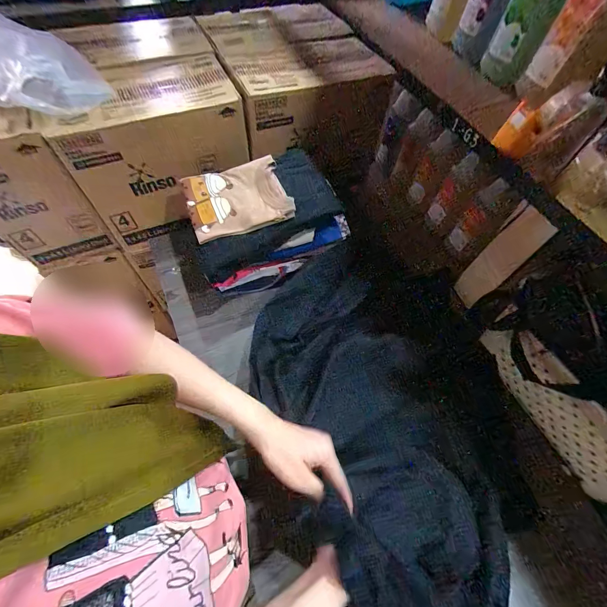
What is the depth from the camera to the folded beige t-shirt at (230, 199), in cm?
66.8
